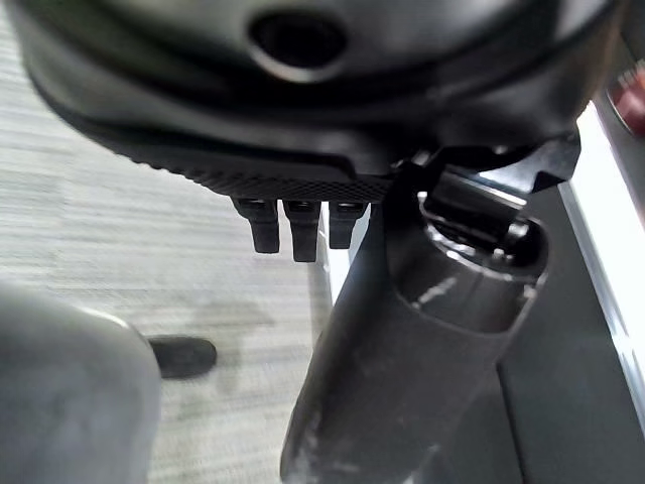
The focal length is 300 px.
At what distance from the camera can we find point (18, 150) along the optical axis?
0.528 metres

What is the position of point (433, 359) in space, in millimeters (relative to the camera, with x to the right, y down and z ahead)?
(21, 23, 66)

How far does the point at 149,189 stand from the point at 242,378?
400 mm

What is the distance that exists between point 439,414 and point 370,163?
2.36 inches

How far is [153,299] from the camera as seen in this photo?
1.768 ft

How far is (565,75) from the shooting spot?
1.78 inches

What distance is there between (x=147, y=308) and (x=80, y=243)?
159 mm

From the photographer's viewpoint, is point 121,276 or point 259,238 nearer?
point 259,238

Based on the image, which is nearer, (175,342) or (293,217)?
(293,217)

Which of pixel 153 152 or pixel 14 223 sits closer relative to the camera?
pixel 153 152

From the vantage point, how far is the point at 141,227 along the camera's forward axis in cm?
56.5

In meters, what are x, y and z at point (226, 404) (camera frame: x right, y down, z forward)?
(-0.195, 0.266, 0.539)

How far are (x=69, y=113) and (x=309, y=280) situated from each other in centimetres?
60.4

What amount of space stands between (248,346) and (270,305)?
0.087 metres

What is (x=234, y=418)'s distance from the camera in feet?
1.766

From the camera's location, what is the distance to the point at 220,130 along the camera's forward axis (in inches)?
2.20

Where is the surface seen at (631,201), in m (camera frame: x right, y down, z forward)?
(0.225, -0.040, 0.232)

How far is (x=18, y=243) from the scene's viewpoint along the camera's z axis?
0.492 metres

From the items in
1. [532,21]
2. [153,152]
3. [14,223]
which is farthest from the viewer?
[14,223]

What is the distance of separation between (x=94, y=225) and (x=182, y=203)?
0.488ft

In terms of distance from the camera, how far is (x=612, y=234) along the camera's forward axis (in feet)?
0.732

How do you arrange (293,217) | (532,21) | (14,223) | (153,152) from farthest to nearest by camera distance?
(14,223) → (293,217) → (153,152) → (532,21)

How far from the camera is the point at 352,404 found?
77 mm
